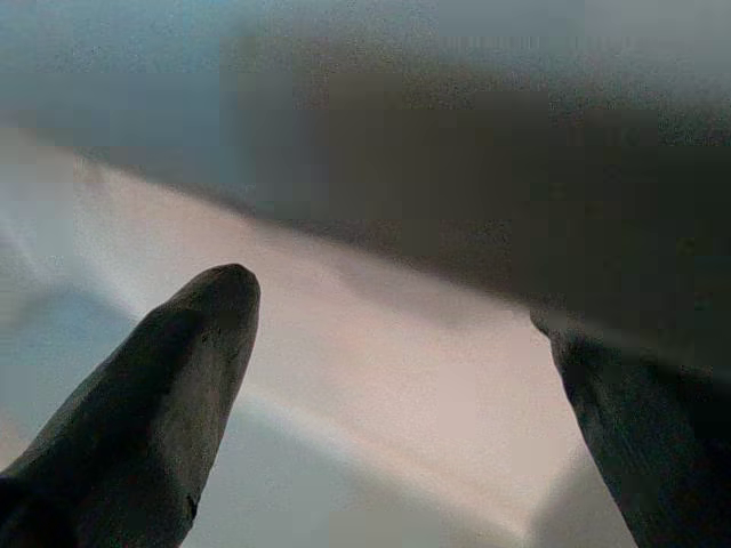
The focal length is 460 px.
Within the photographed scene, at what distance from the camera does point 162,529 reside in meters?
0.064

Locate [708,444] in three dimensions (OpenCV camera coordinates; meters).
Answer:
(0.044, 0.023, 0.061)

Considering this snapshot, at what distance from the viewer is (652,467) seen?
66 millimetres

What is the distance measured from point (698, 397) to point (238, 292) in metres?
0.075

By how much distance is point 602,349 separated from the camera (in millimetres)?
79

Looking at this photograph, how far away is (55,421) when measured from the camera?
0.061 meters

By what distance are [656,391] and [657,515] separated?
18 millimetres

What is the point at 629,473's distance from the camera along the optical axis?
0.071m

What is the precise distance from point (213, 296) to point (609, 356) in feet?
0.221

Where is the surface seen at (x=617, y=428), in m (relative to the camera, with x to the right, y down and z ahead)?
(0.039, 0.026, 0.073)

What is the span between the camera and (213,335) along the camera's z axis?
2.91 inches

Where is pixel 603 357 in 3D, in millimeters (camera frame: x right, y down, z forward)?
(40, 15, 78)

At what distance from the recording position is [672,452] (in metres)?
0.063

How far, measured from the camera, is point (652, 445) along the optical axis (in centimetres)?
6.6

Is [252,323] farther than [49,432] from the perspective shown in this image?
Yes

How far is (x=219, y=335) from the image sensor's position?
0.249 feet

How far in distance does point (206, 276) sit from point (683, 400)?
0.080 metres
